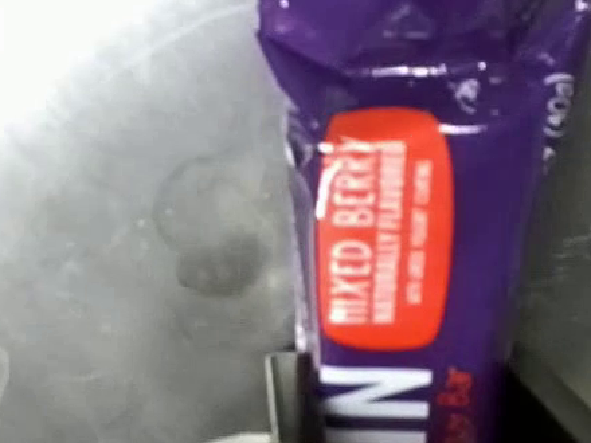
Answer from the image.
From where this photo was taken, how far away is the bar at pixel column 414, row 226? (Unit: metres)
0.14m.
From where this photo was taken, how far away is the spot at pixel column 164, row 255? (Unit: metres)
0.17m.
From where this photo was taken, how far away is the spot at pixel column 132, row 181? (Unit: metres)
0.16m.
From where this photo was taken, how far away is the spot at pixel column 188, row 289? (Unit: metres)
0.17m.
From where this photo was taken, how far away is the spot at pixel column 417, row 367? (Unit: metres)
0.15m.
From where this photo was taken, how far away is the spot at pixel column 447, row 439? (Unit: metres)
0.15m.
